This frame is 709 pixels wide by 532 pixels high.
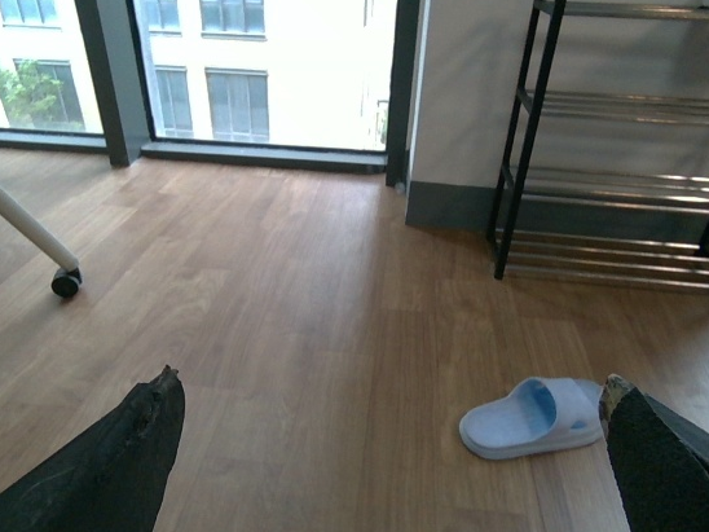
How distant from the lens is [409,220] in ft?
4.249

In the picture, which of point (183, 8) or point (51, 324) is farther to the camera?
point (183, 8)

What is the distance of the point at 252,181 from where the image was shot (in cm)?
149.3

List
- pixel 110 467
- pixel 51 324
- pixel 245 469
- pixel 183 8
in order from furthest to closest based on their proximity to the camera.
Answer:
pixel 183 8 > pixel 51 324 > pixel 245 469 > pixel 110 467

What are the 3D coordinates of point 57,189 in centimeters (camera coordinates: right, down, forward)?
(-83.5, -21.5, 142.6)

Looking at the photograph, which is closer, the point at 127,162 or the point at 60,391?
the point at 60,391

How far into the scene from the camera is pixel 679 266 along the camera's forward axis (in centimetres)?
114.6

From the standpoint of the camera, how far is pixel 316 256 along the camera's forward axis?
3.714ft

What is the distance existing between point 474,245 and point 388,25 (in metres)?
0.802

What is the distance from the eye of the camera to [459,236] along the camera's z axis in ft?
4.038

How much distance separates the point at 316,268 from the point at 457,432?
1.590 ft

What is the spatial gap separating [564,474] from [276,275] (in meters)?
0.640

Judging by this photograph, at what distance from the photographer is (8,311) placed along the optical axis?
930mm

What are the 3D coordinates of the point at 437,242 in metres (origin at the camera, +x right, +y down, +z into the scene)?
(0.191, -0.053, 1.198)

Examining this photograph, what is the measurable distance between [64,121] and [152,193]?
2.356 ft

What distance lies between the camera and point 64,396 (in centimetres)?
75.4

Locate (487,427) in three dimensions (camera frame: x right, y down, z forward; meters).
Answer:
(0.184, 0.225, 0.713)

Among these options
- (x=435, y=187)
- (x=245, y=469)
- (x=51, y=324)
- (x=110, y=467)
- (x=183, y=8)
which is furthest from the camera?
(x=183, y=8)

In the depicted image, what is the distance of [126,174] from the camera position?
1541mm

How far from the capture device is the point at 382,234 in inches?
48.20

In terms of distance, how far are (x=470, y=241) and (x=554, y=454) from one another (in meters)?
0.597

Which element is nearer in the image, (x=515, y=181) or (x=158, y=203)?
(x=515, y=181)

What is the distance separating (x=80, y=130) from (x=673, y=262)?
189.6cm
